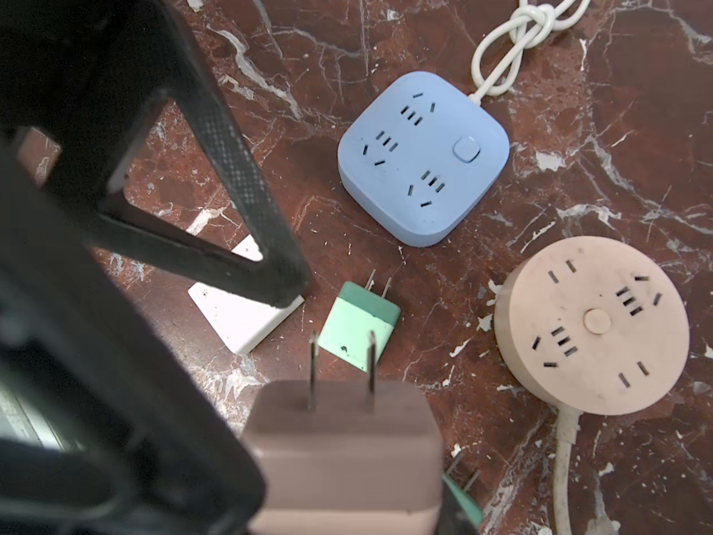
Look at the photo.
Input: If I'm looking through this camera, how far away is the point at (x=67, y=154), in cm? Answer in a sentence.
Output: From where the picture was taken, the point at (x=67, y=154) is about 10.1 centimeters away.
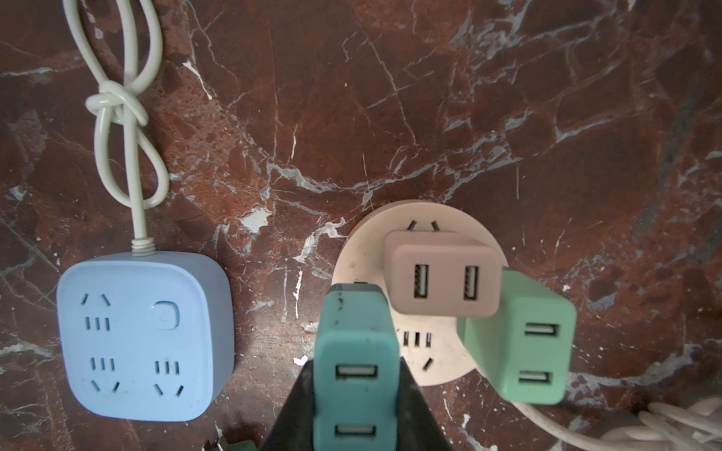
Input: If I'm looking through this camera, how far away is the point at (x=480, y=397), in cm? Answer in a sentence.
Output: From where the picture was taken, the point at (x=480, y=397) is about 17.9 centimeters away.
